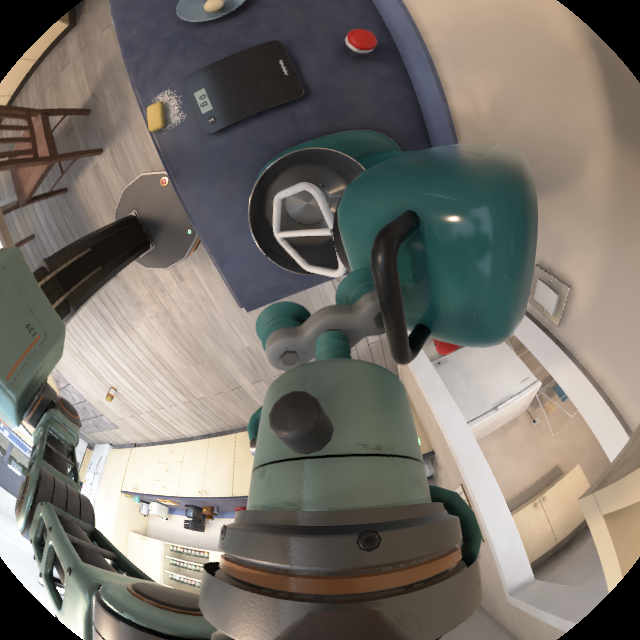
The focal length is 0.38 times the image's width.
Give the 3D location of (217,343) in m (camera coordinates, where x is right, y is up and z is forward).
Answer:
(-0.811, -0.186, 1.776)

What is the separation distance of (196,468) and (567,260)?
122.90 inches

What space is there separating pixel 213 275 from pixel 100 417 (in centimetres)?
312.7

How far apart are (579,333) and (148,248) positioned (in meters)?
1.598

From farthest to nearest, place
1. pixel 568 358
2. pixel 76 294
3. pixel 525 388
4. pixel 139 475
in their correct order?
pixel 139 475, pixel 525 388, pixel 76 294, pixel 568 358

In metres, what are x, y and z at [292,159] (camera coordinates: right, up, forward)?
(-0.045, 0.264, 0.332)

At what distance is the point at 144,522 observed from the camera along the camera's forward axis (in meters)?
1.941

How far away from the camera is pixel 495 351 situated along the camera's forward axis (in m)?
1.949

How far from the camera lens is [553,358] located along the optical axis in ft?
0.953

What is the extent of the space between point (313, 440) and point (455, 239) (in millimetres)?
95

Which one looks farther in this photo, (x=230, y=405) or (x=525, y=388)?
(x=230, y=405)

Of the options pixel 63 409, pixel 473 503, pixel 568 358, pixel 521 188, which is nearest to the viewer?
pixel 521 188

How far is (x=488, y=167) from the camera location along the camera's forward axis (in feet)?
0.244

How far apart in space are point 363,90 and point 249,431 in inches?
23.94

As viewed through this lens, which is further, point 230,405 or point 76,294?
point 230,405

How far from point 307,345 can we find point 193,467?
297.0cm

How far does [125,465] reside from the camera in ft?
7.466

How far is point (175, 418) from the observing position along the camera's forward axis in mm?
2308

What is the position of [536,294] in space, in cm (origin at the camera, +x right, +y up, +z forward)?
(39.2, 4.6, 30.8)

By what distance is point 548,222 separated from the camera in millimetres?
233

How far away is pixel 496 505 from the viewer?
2.302ft

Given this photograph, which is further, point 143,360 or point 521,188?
point 143,360

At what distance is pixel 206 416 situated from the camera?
231.9 centimetres
